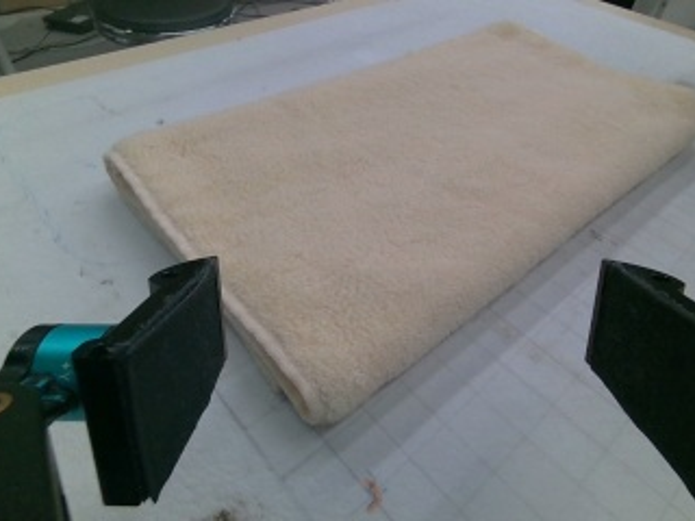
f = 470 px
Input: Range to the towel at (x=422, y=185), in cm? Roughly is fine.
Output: 24
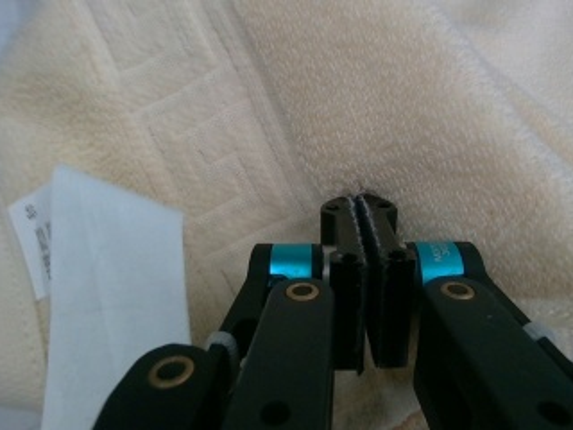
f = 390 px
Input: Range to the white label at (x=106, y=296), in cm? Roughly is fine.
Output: 10
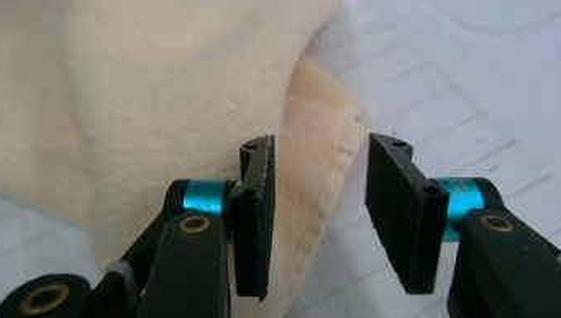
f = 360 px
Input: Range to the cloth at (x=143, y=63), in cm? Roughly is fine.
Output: 15
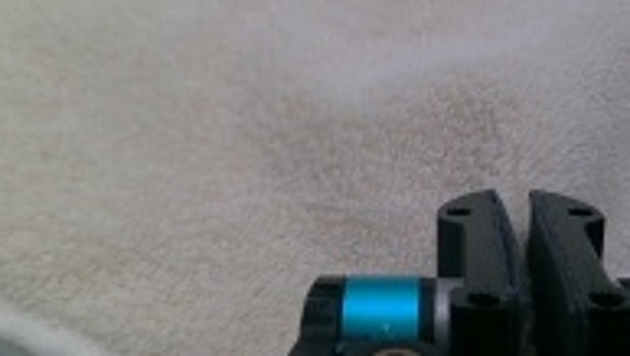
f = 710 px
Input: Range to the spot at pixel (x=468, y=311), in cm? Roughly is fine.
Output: 8
